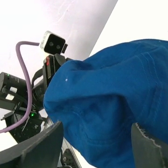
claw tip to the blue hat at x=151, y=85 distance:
2.2 inches
